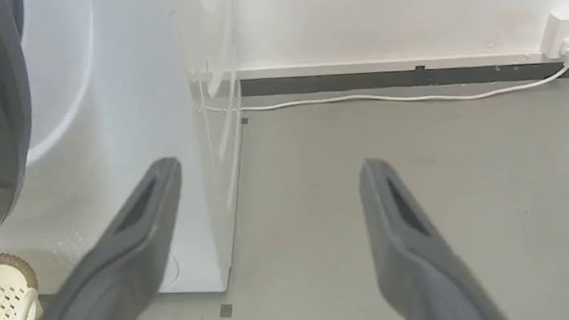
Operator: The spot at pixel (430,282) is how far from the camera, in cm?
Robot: about 7.6 cm
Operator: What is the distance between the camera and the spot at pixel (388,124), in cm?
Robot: about 94.8 cm
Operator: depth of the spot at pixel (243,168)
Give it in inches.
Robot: about 33.7 in
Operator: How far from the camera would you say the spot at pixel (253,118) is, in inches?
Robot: about 38.7 in
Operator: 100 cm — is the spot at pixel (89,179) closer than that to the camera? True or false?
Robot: true
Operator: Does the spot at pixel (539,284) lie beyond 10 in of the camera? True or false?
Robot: true
